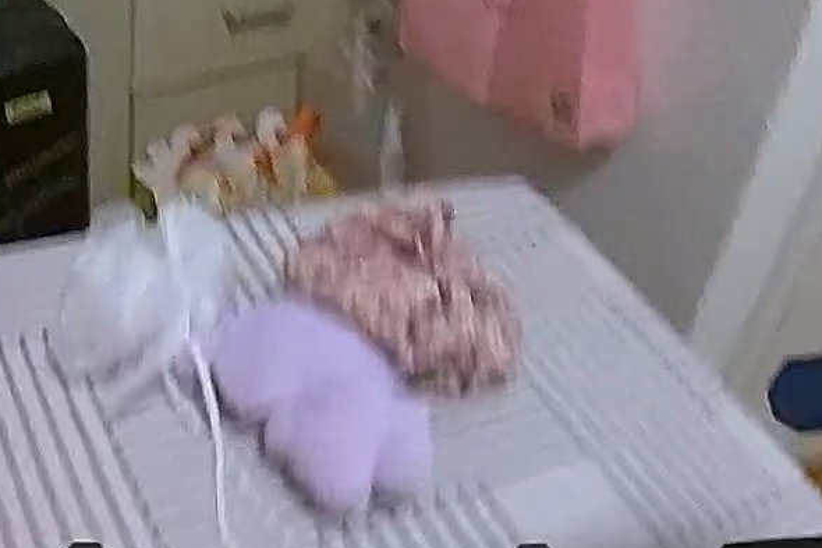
the purple plush toy seen at (294, 371) range from camera: 0.39 m
width of the purple plush toy seen at (294, 371): 0.06 m
